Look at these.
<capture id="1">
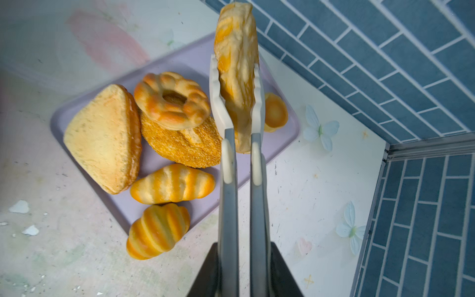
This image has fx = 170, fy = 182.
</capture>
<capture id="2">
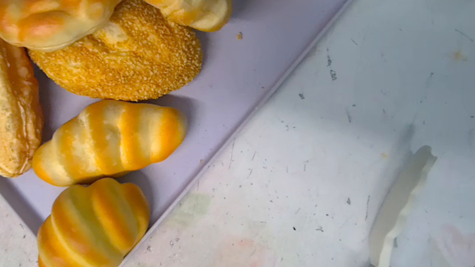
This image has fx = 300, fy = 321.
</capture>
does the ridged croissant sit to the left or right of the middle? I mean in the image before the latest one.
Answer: left
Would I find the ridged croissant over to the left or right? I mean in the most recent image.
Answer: left
